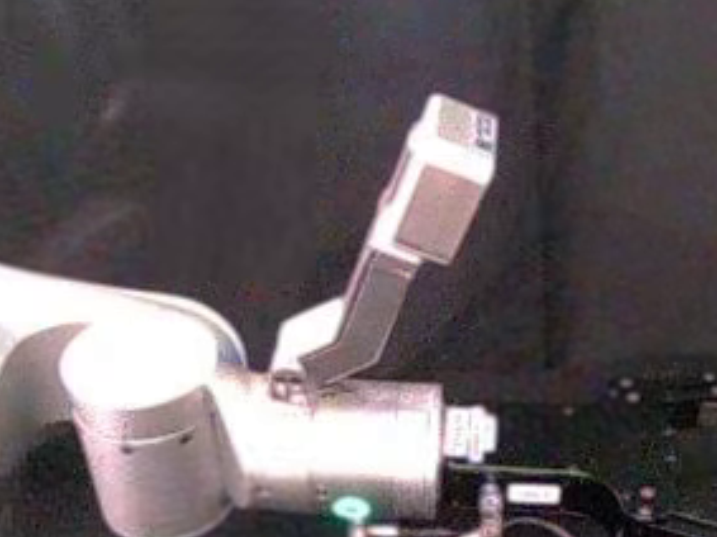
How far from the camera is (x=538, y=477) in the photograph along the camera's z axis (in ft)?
1.279

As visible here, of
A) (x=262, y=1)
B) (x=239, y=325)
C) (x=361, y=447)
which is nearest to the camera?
(x=361, y=447)

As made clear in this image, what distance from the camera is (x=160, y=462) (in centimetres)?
39.0

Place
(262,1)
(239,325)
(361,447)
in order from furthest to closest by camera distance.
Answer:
(239,325)
(262,1)
(361,447)

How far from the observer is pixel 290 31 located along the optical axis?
2.528ft

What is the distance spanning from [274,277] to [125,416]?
0.445 metres

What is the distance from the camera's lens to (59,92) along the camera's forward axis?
77.9 centimetres

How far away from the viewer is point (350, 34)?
0.771 meters

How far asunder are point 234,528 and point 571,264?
389mm

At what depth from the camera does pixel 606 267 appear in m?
0.848

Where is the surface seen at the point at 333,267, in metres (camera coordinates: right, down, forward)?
(-0.019, 0.000, 0.819)

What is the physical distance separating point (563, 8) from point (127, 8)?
1.058 ft

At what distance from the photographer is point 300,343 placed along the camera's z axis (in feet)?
1.265

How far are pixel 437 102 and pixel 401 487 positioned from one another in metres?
0.151

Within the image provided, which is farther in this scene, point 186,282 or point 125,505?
point 186,282

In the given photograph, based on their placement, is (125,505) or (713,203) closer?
(125,505)

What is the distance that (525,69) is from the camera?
781 mm

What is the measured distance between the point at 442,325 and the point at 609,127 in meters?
0.211

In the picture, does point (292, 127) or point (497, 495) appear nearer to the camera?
point (497, 495)

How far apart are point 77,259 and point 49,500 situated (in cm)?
21.7

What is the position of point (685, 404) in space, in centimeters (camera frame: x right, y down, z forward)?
(14.5, 6.0, 42.9)

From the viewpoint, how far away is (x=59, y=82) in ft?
2.552

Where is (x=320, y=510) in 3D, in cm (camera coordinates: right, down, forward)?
(-1.5, 9.8, 40.1)
